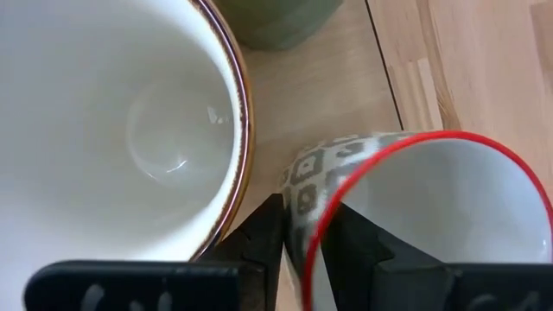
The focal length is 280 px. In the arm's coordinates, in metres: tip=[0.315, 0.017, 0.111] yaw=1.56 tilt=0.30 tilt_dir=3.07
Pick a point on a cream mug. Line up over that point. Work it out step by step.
Cream mug: pixel (127, 117)
Spot straight below the gripper: (288, 173)
Gap right in the image ≈ -0.101 m
Gap up in the image ≈ 0.040 m
Image right, in the arm's axes = (cos(yaw), sin(yaw)) = (cos(1.56), sin(1.56)) = (0.011, 1.000)
Image up, in the arm's axes = (-sin(yaw), cos(yaw)) = (-1.000, 0.011)
Move = gap right × image right + gap up × image up = -0.101 × (0.011, 1.000) + 0.040 × (-1.000, 0.011) = (-0.041, -0.101) m
Target = tip + move = (0.315, 0.017) + (-0.041, -0.101) = (0.274, -0.084) m
Distance to move = √((-0.041)² + (-0.101)²) = 0.109 m
Lined up already (within 0.02 m)? 0.109 ≥ 0.02, so no
